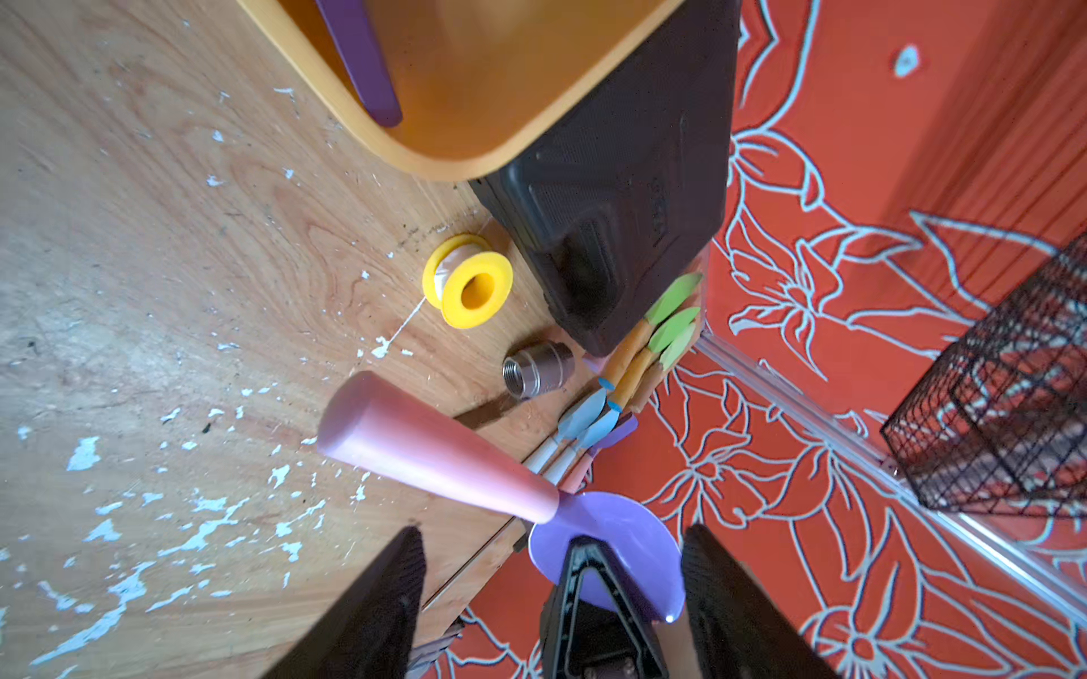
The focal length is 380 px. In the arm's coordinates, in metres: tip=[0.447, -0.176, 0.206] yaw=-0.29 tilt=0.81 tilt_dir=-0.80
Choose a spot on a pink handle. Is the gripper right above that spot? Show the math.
Pink handle: pixel (436, 452)
Going straight down, the gripper lands at: (297, 221)
Gap right in the image ~ -0.007 m (as if seen from straight overhead; perspective puts the point's pixel right of the landing spot)
Gap up in the image ~ -0.025 m
Image right, in the arm's axes = (cos(yaw), sin(yaw)) = (cos(-0.29), sin(-0.29)) = (0.958, -0.286)
Image up, in the arm's axes = (-sin(yaw), cos(yaw)) = (0.286, 0.958)
Move = gap right * image right + gap up * image up = -0.007 * (0.958, -0.286) + (-0.025) * (0.286, 0.958) = (-0.014, -0.022) m
New position = tip + move = (0.447, -0.176) + (-0.014, -0.022) = (0.433, -0.198) m
Length of the move = sqrt((-0.014)**2 + (-0.022)**2) = 0.026 m
Lined up (within 0.02 m)? 0.026 >= 0.02, so no
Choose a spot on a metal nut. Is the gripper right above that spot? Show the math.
Metal nut: pixel (538, 369)
Going straight down, the gripper lands at: (297, 221)
Gap right in the image ~ 0.115 m
Gap up in the image ~ -0.175 m
Image right, in the arm's axes = (cos(yaw), sin(yaw)) = (cos(-0.29), sin(-0.29)) = (0.958, -0.286)
Image up, in the arm's axes = (-sin(yaw), cos(yaw)) = (0.286, 0.958)
Move = gap right * image right + gap up * image up = 0.115 * (0.958, -0.286) + (-0.175) * (0.286, 0.958) = (0.060, -0.201) m
New position = tip + move = (0.447, -0.176) + (0.060, -0.201) = (0.507, -0.377) m
Length of the move = sqrt(0.060**2 + (-0.201)**2) = 0.210 m
Lined up (within 0.02 m)? 0.210 >= 0.02, so no
